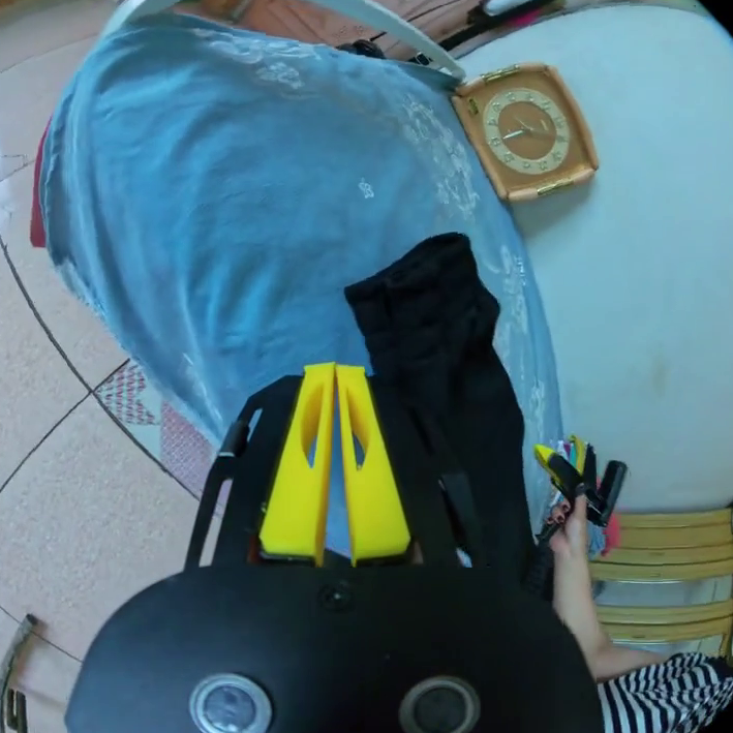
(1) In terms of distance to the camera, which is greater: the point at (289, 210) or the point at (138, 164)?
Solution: the point at (289, 210)
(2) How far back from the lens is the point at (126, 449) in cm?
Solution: approx. 64.0 centimetres
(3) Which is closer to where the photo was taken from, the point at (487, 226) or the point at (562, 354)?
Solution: the point at (487, 226)
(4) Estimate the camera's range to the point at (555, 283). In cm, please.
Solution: approx. 112.6 centimetres
